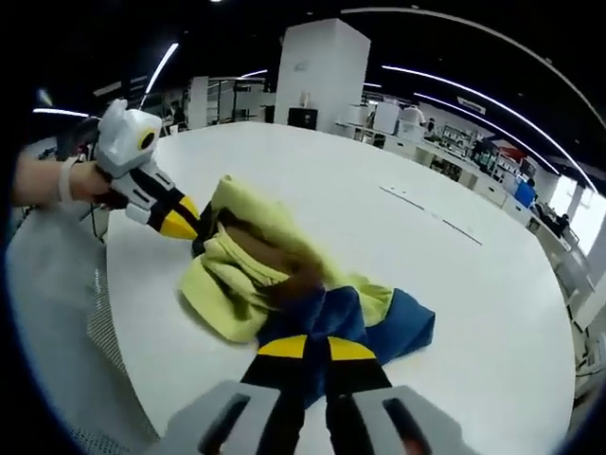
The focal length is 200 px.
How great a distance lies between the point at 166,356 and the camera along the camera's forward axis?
0.392 ft

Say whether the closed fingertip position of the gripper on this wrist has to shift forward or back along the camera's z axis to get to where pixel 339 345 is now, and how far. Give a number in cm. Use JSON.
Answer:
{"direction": "back", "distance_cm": 2.9}

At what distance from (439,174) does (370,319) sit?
0.932m

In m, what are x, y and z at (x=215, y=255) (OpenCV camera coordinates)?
(-0.095, 0.012, 0.178)

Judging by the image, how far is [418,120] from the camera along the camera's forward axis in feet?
10.589

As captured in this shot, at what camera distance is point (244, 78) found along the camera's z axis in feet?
13.996

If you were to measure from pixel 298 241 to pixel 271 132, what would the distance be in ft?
3.515

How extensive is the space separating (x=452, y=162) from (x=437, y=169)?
263.5 centimetres

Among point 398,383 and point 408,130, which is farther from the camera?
point 408,130

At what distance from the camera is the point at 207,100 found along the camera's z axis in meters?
4.290

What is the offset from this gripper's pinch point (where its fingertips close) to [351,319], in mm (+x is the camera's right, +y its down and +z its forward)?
(17, 0, 6)

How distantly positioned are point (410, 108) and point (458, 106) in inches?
100.98

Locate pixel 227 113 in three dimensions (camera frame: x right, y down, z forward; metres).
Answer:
(-2.595, -3.953, 4.770)

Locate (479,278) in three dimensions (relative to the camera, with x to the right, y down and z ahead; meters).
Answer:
(0.282, 0.060, 0.248)

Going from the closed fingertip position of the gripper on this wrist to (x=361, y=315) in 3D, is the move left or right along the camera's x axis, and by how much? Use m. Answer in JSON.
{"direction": "right", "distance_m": 0.025}

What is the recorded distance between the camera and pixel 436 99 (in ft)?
12.779

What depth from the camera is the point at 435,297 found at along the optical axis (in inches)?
8.37

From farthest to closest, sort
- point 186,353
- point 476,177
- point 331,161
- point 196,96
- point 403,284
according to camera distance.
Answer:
point 196,96
point 476,177
point 331,161
point 403,284
point 186,353

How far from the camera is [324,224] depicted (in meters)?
0.306

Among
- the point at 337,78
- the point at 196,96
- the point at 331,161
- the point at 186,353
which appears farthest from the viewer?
the point at 196,96

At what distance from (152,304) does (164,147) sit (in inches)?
38.87

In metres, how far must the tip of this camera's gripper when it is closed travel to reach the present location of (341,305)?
0.017

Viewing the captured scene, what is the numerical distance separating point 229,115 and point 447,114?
6.633 metres

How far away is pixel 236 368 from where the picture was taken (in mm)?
131

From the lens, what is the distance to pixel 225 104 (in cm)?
459.0

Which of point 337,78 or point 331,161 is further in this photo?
point 337,78

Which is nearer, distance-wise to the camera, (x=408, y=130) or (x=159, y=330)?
(x=159, y=330)
